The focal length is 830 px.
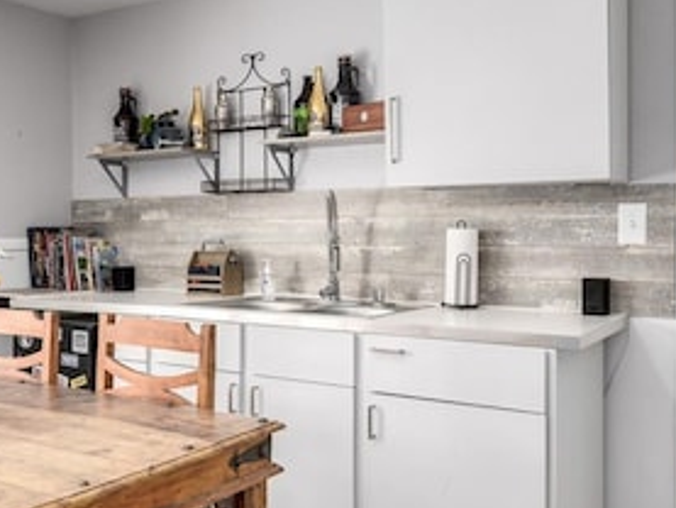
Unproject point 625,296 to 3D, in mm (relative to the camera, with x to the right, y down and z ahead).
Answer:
(996, 146, 2971)

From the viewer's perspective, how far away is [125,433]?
1.80 metres

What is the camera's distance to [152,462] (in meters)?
1.60

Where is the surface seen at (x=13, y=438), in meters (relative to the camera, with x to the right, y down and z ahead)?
(-0.70, 0.39, 1.73)

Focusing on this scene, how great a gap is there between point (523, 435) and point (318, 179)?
154 cm

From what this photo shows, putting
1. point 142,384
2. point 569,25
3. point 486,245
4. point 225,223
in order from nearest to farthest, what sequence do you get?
point 142,384 → point 569,25 → point 486,245 → point 225,223

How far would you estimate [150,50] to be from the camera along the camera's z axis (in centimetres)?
404

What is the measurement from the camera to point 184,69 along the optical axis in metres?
3.94

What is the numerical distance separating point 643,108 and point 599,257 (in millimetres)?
534

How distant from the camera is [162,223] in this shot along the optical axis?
405 cm

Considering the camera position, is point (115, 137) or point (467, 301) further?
point (115, 137)

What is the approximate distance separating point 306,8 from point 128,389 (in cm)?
196

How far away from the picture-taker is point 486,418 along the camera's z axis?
252 centimetres

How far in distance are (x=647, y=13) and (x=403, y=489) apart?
181 cm

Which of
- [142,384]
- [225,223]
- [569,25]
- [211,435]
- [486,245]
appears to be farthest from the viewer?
[225,223]

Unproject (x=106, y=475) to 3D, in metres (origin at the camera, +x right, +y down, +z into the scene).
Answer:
(-0.43, 0.41, 1.52)

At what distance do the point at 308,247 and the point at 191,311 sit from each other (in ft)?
2.27

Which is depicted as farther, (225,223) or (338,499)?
(225,223)

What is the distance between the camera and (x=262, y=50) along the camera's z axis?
12.1 ft

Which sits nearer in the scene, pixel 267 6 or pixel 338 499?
pixel 338 499

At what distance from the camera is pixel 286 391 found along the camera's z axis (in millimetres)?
2913

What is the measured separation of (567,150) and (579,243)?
0.46 metres

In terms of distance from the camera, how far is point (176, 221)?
157 inches
